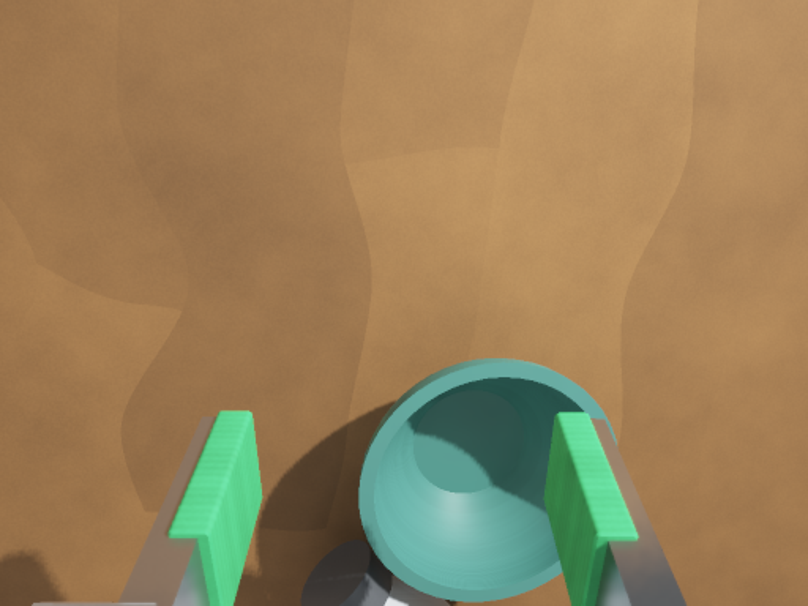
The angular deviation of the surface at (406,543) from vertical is 20°.
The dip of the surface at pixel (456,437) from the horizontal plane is 0°.
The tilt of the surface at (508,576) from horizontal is 79°.
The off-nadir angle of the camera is 18°.
